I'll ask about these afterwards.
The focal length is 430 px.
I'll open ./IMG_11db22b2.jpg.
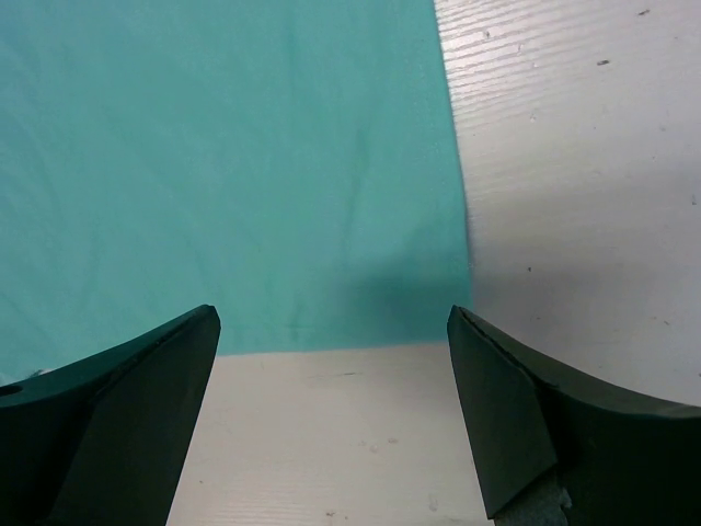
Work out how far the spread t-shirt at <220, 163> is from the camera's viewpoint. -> 9.9 inches
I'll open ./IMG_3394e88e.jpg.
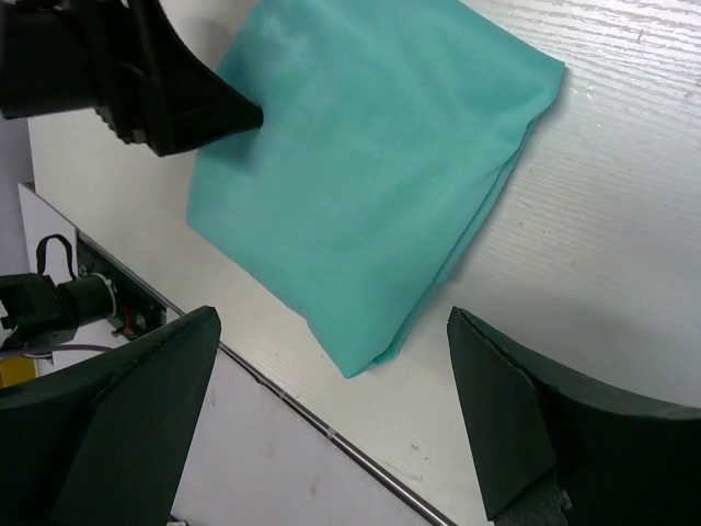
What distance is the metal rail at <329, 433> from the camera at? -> 16.0 inches
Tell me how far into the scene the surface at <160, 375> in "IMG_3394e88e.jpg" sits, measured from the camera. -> 4.1 inches
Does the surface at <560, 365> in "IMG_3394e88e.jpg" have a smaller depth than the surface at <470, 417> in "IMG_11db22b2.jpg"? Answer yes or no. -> yes
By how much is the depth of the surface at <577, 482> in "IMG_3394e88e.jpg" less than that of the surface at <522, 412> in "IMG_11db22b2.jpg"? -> 0.9 inches
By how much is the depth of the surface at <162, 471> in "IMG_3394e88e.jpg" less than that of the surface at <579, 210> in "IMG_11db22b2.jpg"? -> 3.8 inches
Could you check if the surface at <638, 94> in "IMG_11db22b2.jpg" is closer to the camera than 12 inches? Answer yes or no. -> yes
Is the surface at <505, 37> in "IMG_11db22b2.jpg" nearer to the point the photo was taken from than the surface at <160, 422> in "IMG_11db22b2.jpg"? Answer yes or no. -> no
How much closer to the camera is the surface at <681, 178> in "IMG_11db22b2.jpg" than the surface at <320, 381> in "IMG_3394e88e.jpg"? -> 8.2 inches
